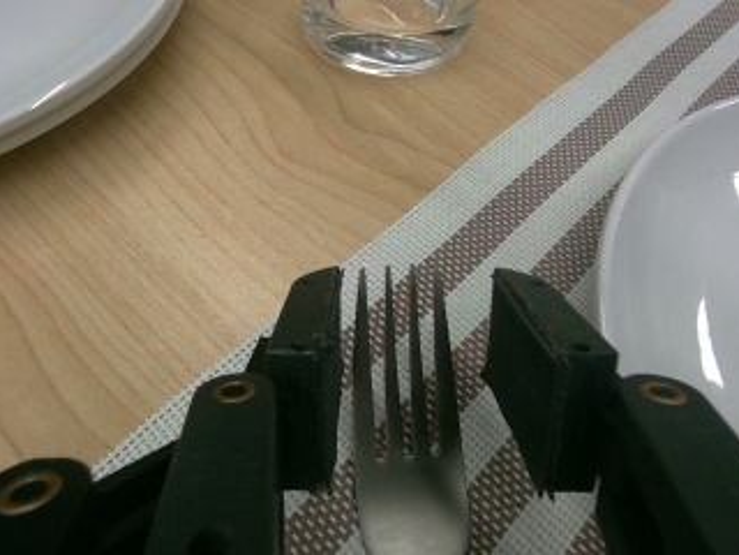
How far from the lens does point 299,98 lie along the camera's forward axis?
168 millimetres

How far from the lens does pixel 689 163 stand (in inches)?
5.67

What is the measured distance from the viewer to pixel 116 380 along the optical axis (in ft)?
0.38

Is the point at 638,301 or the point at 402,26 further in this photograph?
the point at 402,26

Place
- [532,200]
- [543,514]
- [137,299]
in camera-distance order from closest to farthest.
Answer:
[543,514] < [137,299] < [532,200]

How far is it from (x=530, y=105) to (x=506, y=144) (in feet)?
0.08

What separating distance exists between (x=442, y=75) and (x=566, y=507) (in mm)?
142

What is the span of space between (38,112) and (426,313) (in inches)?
4.35

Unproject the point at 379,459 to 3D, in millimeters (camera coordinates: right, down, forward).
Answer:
(2, 33, 90)

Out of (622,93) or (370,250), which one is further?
(622,93)

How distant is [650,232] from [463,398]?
0.07 metres

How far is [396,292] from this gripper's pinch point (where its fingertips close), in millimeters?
20

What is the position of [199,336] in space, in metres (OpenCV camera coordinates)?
(-0.042, 0.014, 0.123)

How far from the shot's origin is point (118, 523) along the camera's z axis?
0.06m

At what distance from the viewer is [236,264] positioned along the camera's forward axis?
0.13 metres

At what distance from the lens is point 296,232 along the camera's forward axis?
5.52 inches

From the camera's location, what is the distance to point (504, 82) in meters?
0.18

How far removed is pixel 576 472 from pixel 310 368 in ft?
0.14

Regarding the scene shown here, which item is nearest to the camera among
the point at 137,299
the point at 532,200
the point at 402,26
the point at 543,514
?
the point at 543,514

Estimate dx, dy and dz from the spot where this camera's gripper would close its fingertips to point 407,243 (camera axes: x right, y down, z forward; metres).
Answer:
(0.001, -0.018, 0.027)

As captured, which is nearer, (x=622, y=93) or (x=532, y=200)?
(x=532, y=200)

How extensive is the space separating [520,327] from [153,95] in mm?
143

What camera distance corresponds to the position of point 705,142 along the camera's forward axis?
0.482 feet

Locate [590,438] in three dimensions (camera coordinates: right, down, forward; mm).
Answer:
(32, 24, 73)

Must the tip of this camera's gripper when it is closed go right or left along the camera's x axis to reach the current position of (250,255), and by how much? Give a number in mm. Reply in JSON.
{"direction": "left", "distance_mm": 42}

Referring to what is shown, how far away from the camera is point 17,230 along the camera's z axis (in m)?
0.14

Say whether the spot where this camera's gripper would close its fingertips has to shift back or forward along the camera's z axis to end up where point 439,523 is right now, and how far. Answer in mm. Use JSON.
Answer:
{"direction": "back", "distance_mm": 28}
